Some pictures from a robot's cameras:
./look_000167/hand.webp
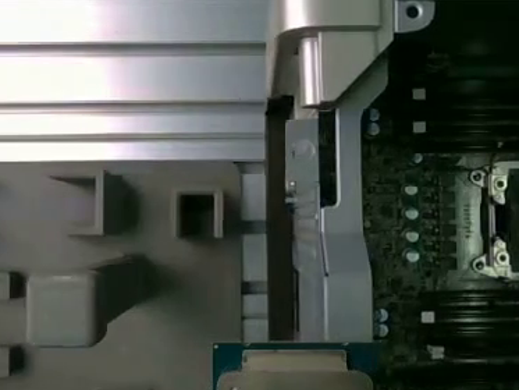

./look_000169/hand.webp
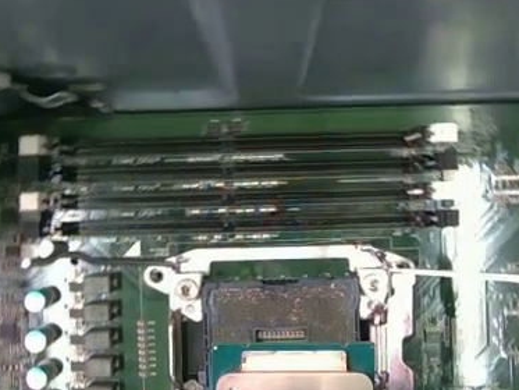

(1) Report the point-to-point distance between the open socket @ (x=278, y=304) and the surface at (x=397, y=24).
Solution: ~11.4 cm
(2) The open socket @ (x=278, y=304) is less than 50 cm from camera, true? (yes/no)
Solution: yes
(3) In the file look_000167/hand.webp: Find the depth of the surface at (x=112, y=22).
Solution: ~37.1 cm
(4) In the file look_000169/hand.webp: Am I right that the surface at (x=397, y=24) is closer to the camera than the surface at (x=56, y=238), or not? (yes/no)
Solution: yes
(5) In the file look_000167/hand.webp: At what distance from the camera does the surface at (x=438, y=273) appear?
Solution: ~34.6 cm
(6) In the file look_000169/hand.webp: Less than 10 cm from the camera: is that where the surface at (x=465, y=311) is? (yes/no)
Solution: no
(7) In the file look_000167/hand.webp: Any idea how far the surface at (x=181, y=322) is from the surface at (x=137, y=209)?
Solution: ~7.9 cm
